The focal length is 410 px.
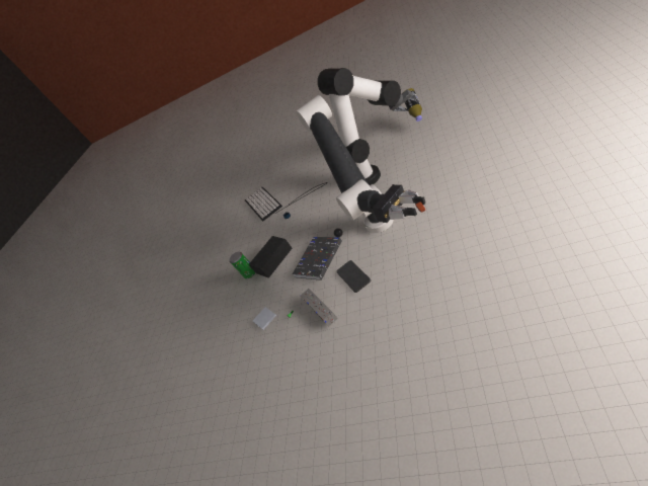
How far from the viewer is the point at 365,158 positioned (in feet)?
6.04

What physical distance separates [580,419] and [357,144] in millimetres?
1270

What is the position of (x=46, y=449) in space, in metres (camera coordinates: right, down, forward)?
(-1.146, 0.850, 1.702)

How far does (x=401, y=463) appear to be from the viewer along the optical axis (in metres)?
1.04

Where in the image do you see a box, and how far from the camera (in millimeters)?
(270, 256), 1784 millimeters

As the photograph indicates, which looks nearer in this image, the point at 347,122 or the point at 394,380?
the point at 394,380

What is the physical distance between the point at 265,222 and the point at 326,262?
1.924 ft

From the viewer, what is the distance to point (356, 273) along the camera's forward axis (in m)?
1.56

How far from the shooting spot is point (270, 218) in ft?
6.97

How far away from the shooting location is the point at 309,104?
4.756ft

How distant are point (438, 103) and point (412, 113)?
0.811ft

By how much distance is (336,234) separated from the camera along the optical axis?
1742 millimetres

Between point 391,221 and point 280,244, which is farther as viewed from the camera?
point 280,244

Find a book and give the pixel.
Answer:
(317,257)

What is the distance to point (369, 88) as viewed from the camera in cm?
173.9

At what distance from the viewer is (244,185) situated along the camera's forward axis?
2.52m

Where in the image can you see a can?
(242, 264)

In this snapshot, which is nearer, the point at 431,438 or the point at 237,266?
the point at 431,438

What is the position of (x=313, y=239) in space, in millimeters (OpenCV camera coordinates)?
(-46, -15, 1801)

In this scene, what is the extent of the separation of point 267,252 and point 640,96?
1558mm
